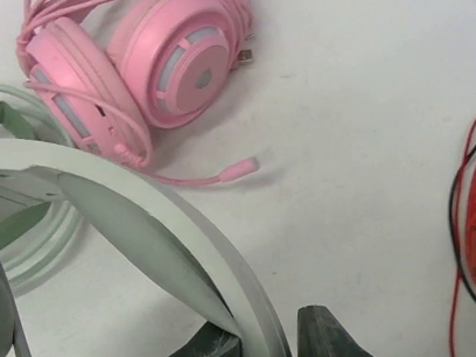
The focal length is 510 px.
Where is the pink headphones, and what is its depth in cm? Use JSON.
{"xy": [139, 86], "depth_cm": 33.3}
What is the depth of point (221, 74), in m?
0.38
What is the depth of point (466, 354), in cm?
36.5
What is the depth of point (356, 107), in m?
0.42
